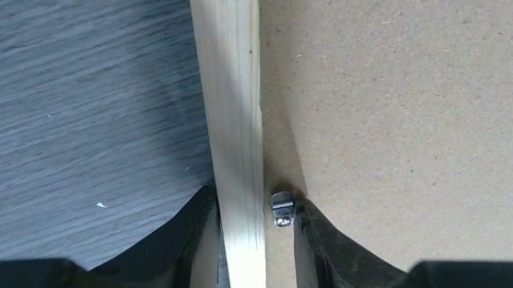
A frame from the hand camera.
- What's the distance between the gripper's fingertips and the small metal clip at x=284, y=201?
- The distance from the fingertips to the small metal clip at x=284, y=201 is 1.2 cm.
